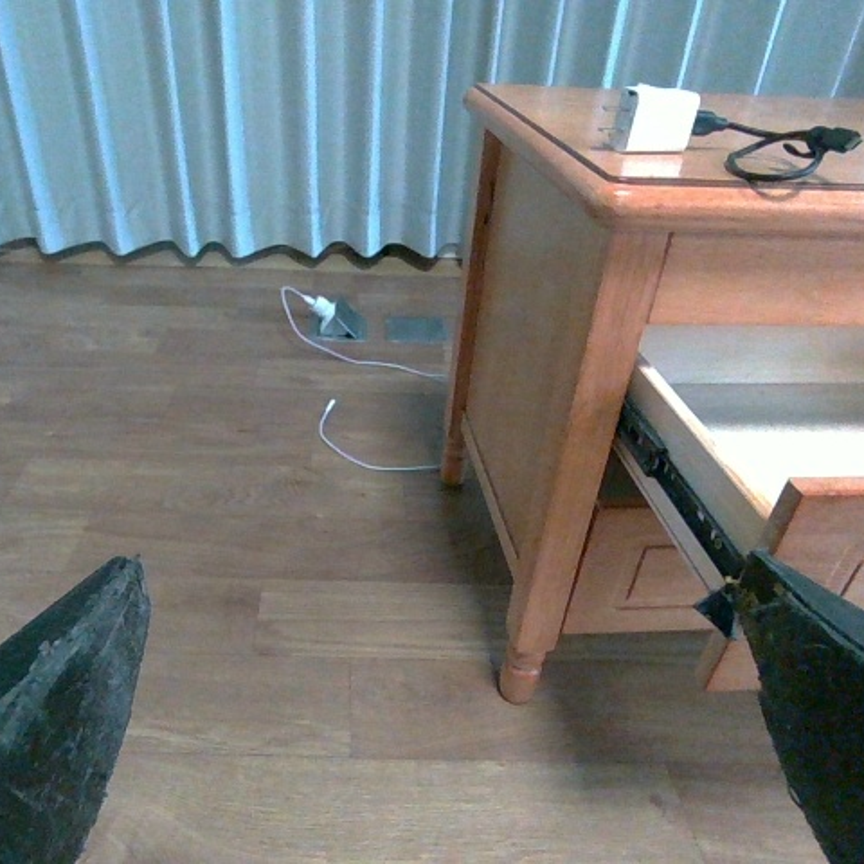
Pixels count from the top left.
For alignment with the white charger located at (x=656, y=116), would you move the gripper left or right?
right
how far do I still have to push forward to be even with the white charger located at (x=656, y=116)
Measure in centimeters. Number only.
41.2
